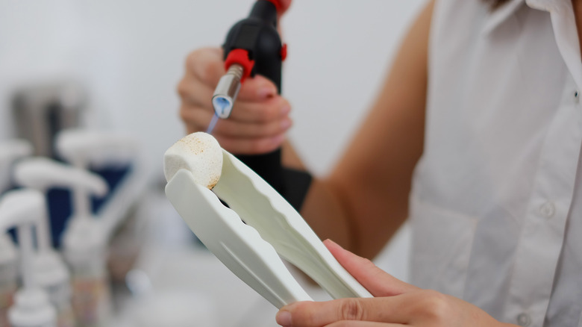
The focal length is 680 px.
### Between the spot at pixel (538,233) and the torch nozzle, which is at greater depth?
The spot at pixel (538,233)

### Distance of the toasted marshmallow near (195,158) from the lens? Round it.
37 centimetres

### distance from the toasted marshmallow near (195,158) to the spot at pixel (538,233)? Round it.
28 centimetres

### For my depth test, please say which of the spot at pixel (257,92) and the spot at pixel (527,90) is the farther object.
The spot at pixel (527,90)

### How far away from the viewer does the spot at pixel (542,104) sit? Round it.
52 centimetres

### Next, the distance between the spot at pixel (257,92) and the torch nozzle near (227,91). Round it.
5 centimetres

